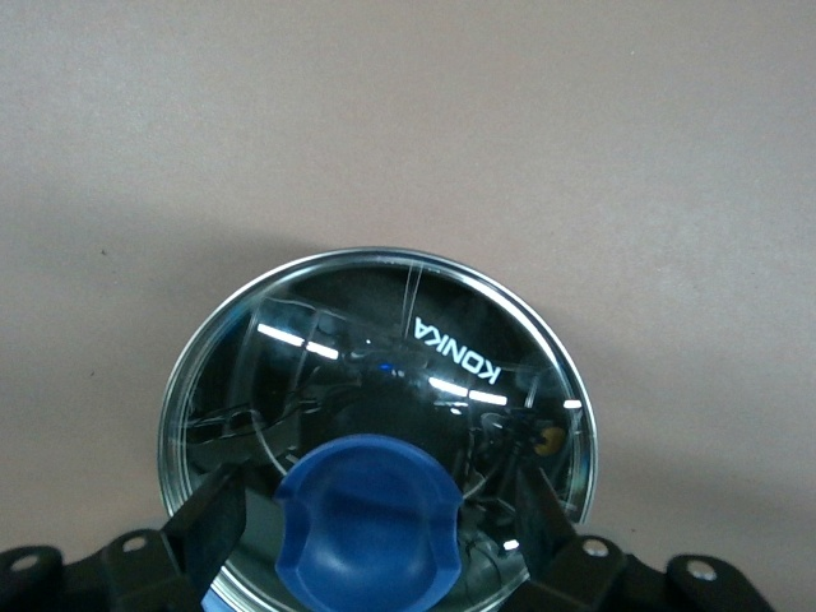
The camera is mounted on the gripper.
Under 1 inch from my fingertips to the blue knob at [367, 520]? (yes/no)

Yes.

